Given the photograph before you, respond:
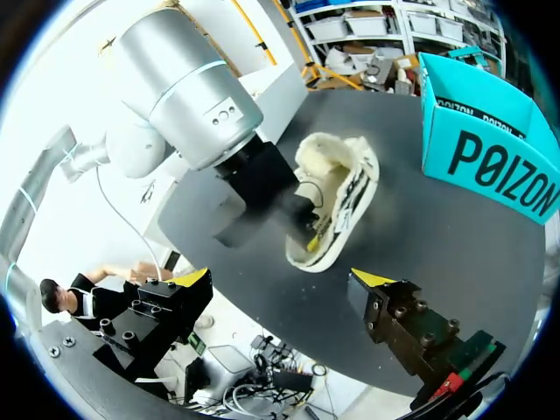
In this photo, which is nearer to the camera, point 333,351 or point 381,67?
point 333,351

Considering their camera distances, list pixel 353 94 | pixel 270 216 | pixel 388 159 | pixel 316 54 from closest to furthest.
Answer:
pixel 270 216, pixel 388 159, pixel 353 94, pixel 316 54

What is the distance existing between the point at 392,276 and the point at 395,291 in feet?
0.677

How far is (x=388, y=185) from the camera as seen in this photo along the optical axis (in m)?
0.300

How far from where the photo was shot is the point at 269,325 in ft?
0.898

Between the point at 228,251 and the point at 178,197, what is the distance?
14.71 inches

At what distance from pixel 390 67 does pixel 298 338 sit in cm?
195.6

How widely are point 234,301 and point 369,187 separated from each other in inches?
12.76

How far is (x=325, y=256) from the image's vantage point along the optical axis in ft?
0.847

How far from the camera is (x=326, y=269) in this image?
11.14 inches

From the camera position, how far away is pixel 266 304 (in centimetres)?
29.4

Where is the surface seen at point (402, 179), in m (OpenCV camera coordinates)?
(0.227, -0.053, 0.289)

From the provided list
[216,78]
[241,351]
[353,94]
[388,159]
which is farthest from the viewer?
[241,351]

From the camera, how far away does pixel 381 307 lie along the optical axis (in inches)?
2.59

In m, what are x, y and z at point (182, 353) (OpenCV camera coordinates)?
(-0.871, 1.278, 1.075)

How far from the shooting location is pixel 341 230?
263 mm

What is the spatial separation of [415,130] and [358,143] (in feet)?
0.639

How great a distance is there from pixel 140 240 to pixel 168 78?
1.657 meters

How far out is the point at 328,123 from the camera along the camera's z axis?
0.449m

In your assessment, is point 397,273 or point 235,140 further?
point 397,273

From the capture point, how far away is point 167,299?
0.060 metres

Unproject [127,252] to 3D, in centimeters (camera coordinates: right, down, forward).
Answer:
(-133.8, 38.5, 116.0)

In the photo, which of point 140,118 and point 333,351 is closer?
point 140,118
